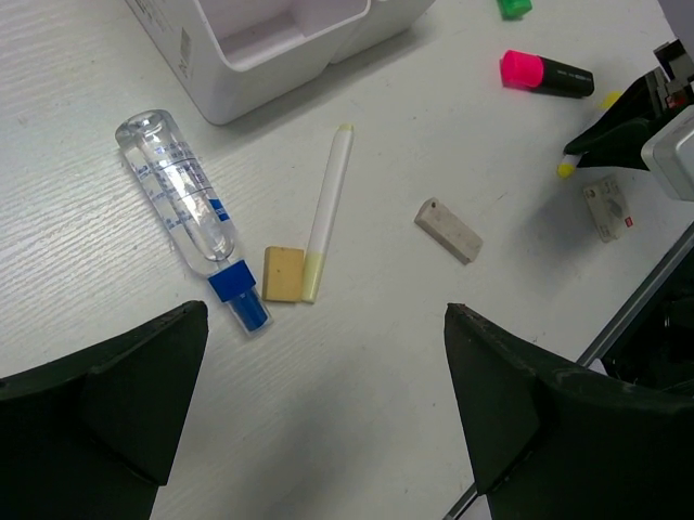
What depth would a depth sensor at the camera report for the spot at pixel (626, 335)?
About 38.3 cm
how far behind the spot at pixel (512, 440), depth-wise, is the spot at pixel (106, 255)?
About 14.0 cm
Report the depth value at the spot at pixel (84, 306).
About 22.3 cm
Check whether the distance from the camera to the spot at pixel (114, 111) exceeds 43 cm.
No
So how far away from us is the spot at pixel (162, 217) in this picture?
About 22.7 cm
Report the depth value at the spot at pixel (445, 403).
About 30.7 cm
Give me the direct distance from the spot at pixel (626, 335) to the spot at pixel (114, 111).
About 44.1 cm
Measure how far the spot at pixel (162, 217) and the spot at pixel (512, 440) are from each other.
About 20.0 cm
